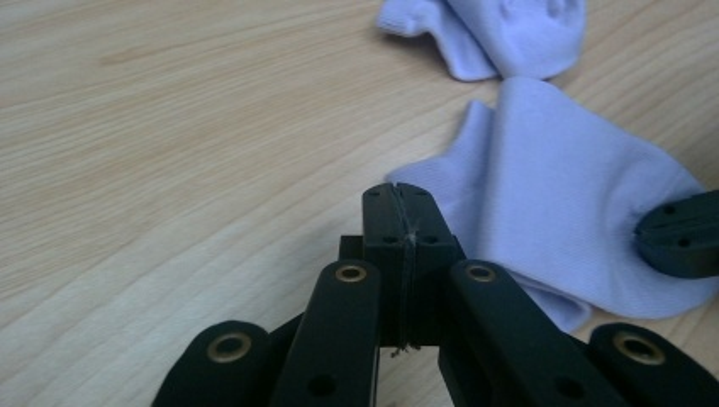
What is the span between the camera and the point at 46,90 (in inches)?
6.06

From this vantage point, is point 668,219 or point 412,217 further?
point 668,219

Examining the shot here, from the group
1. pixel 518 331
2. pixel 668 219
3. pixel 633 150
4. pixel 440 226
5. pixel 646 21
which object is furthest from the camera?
pixel 646 21

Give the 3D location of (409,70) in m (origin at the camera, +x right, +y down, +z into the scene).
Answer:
(0.024, -0.063, 0.174)

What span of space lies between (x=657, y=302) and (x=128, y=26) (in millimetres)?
249

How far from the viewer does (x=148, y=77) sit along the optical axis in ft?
0.529

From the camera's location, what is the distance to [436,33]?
0.169m

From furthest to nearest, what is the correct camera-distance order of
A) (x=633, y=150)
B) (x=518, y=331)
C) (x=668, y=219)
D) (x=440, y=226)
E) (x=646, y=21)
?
(x=646, y=21) → (x=633, y=150) → (x=668, y=219) → (x=440, y=226) → (x=518, y=331)

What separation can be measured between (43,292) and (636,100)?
0.251 meters

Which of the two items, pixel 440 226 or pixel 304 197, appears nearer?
pixel 440 226

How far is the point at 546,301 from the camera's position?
0.377ft

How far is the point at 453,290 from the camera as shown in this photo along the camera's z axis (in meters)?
0.069

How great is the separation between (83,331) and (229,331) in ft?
0.261

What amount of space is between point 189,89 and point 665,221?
18.8 centimetres

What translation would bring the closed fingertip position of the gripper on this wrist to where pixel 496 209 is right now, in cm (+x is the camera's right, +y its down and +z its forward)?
(3.5, -0.6, 0.7)

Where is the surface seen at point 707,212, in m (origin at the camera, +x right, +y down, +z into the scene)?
(0.108, 0.003, 0.114)

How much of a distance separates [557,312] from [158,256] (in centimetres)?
12.9

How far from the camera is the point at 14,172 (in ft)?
0.439

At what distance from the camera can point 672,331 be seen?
12.1 centimetres

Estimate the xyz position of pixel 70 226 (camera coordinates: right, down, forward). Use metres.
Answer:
(-0.099, 0.008, 0.125)

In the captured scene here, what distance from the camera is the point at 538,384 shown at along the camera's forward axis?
47 millimetres

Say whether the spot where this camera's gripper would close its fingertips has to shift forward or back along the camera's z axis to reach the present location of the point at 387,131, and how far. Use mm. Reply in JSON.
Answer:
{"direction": "forward", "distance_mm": 41}

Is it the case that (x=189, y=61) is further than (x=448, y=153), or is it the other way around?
(x=189, y=61)

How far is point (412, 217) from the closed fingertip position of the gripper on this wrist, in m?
0.028

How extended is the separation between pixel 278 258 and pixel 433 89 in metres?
0.104

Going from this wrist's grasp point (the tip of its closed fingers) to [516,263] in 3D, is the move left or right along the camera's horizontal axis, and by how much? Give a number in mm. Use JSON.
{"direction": "right", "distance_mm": 38}

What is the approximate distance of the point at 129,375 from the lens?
10.4cm
